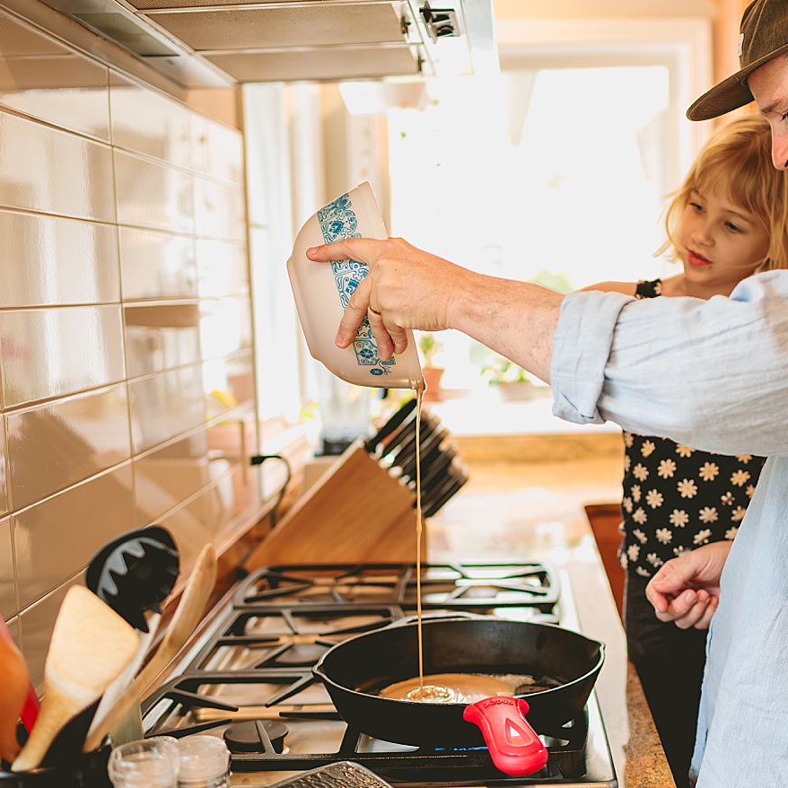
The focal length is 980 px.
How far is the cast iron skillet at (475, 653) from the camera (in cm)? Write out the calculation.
Opposite edges: (313, 671), (600, 671)
True size: about 31.7 cm
Size in the image = 600 - 313 = 287 px
Depth = focal length * true size / size in the image = 980 * 31.7 / 287 = 108.2 cm
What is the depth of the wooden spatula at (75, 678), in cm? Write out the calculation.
Opposite edges: (85, 587), (28, 770)
True size: about 11.8 cm
Size in the image = sqrt((85 - 28)^2 + (770 - 587)^2) = 192 px
Depth = focal length * true size / size in the image = 980 * 11.8 / 192 = 60.2 cm
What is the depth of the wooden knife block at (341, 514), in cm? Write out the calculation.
Opposite edges: (247, 560), (414, 560)
True size: about 28.5 cm
Size in the image = 414 - 247 = 167 px
Depth = focal length * true size / size in the image = 980 * 28.5 / 167 = 167.2 cm
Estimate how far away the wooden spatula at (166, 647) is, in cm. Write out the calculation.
Opposite edges: (216, 556), (87, 752)
True size: about 15.2 cm
Size in the image = sqrt((216 - 87)^2 + (752 - 556)^2) = 235 px
Depth = focal length * true size / size in the image = 980 * 15.2 / 235 = 63.4 cm
